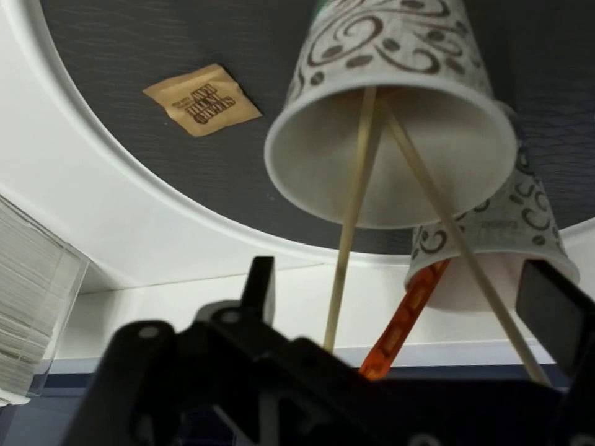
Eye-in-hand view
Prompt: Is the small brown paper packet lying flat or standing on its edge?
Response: The small brown packet is lying flat on the dark surface.

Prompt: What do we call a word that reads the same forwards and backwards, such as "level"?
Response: A word that reads the same in both directions is called a palindrome.

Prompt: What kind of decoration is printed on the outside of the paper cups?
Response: Brown swirls and bean-like spots

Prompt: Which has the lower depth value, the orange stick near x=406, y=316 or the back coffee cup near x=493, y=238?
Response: the back coffee cup

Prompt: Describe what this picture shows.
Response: Two patterned paper cups with sticks poking out of them are seen with a small brown packet on a dark round surface with a white rim, with black gripper parts in the foreground.

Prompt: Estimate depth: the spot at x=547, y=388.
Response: around 9.3 cm

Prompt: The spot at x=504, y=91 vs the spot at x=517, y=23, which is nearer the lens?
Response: the spot at x=517, y=23

